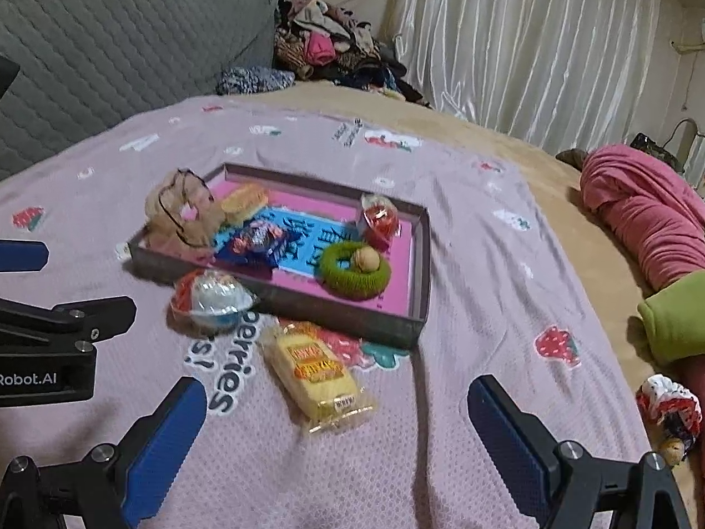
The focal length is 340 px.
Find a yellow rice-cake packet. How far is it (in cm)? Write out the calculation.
Position in the image: (313, 375)
Endpoints: (289, 394), (336, 357)
Size in the image = √((336 − 289)² + (394 − 357)²) = 60 px
Physical size ≈ 4.3 cm
Depth = focal length × physical size ÷ size in the image = 340 × 4.3 ÷ 60 = 24.4 cm
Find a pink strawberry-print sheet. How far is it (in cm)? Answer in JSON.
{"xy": [396, 515], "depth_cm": 17.5}
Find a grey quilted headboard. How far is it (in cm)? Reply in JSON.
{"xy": [112, 34], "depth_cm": 56.3}
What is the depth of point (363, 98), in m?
1.323
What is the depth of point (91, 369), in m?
0.090
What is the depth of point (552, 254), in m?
0.484
